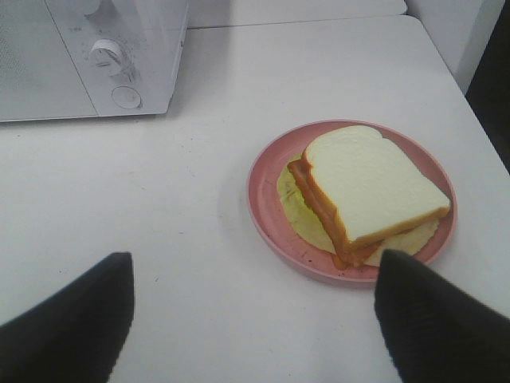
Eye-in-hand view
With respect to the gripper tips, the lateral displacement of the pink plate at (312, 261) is 6.0 cm to the right.
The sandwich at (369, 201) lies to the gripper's right.
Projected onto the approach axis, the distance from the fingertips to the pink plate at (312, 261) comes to 22.7 cm.
